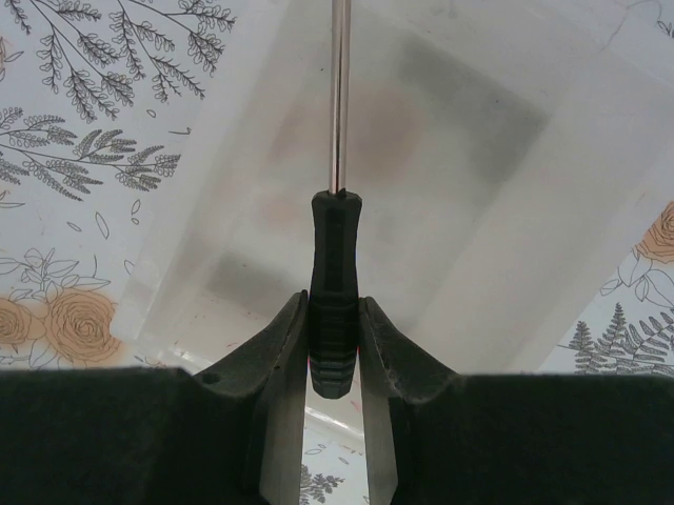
Q: depth check: the spot at pixel (124,288) vs the screwdriver at (334,237), which is farther
A: the screwdriver at (334,237)
B: the spot at pixel (124,288)
A: B
Q: How far apart, point to point, are the spot at pixel (329,18) and the spot at pixel (124,288)?
A: 34.1 centimetres
B: 15.8 centimetres
A: B
Q: Compute the depth difference, the spot at pixel (470,358) minus the spot at pixel (169,134).
A: 1.9 centimetres
B: 2.9 centimetres
C: 4.4 centimetres
A: B
Q: From the camera, how far is the spot at pixel (329,18)?
A: 16.7 centimetres
B: 34.8 centimetres
C: 8.1 centimetres
D: 72.3 centimetres
A: A
Q: What's the depth to the spot at pixel (315,190)?
A: 10.0 centimetres
B: 18.8 centimetres
A: B
